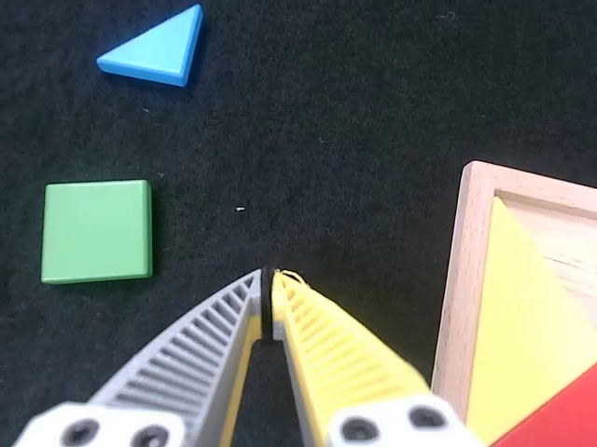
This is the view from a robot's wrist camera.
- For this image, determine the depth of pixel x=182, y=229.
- 16.1 cm from the camera.
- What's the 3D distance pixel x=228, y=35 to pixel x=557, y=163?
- Around 14.7 cm, point to point.
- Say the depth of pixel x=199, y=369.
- Maybe 9.2 cm.
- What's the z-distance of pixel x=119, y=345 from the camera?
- 15.0 cm, roughly.
